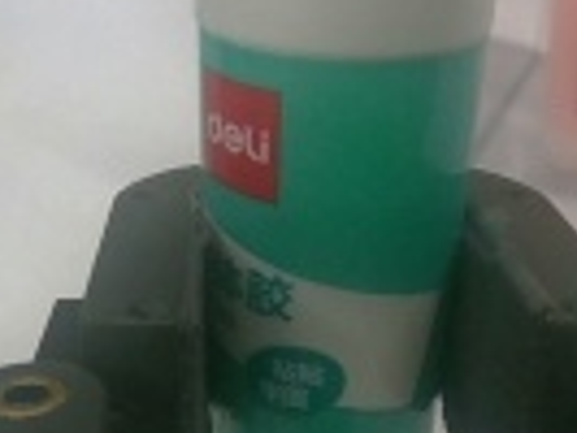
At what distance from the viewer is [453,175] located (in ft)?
0.299

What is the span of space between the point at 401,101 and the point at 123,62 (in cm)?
19.0

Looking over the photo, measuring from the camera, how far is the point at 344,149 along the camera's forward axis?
85mm

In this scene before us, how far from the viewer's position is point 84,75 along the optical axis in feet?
0.856

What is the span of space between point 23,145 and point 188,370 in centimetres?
18.4

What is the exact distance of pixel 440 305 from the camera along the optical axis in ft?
0.316

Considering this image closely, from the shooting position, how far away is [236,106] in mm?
88

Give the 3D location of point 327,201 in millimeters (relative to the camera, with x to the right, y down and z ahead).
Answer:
(4, -1, 87)

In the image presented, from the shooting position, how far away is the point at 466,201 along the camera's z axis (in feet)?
0.319

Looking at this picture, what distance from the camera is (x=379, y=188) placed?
8.7 cm

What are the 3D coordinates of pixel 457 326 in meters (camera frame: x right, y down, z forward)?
(0.017, 0.011, 0.096)

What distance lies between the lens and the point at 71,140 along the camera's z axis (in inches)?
9.67

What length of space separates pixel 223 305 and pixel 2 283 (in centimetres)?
13.7

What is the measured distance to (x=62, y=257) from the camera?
22.2cm

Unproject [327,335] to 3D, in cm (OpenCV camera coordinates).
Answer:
(0.4, 1.2, 9.2)
